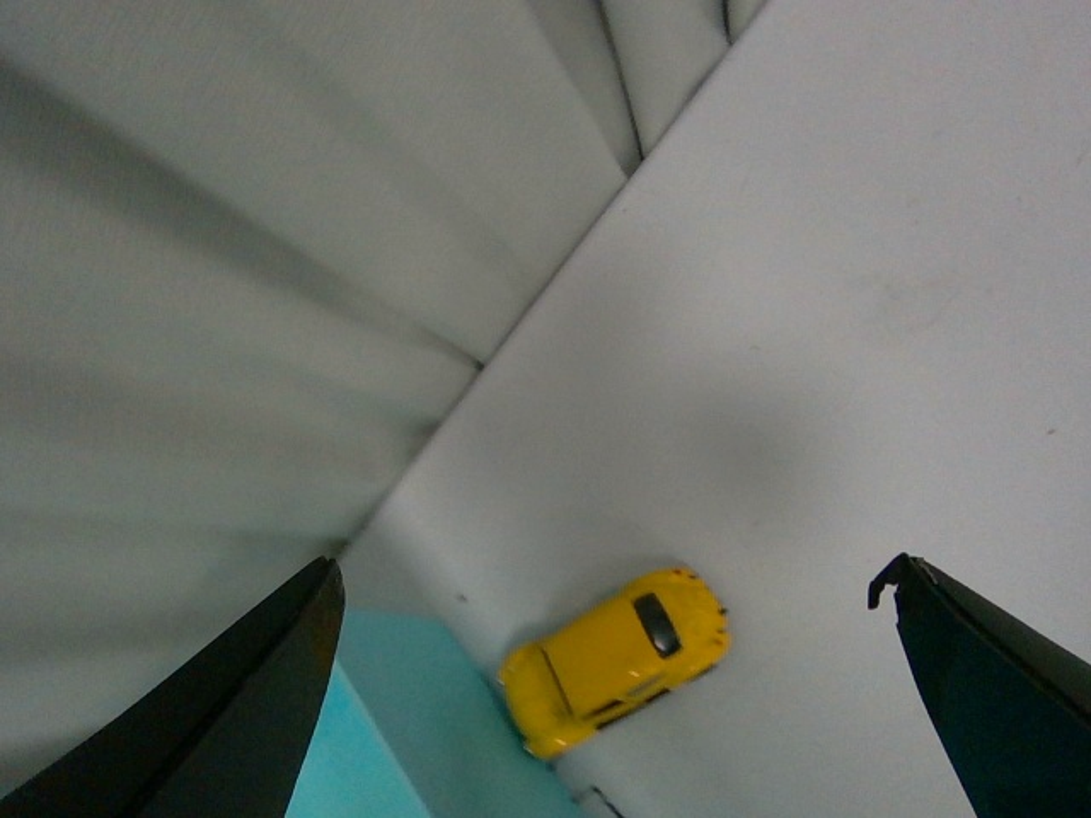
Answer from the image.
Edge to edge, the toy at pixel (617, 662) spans 5 cm.
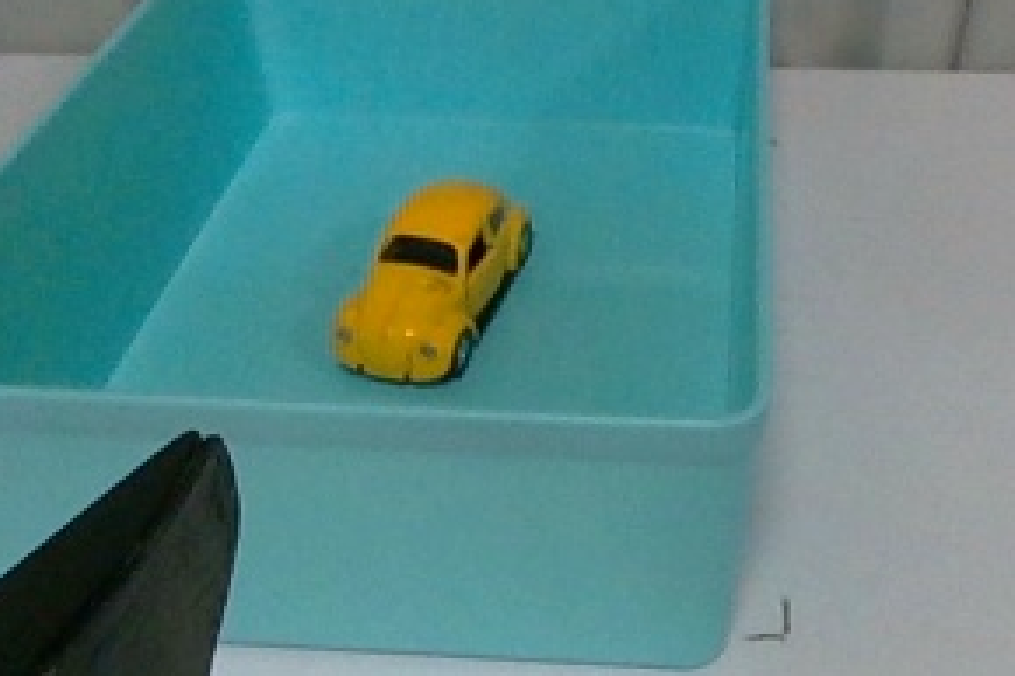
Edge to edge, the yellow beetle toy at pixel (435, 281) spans 4 cm.
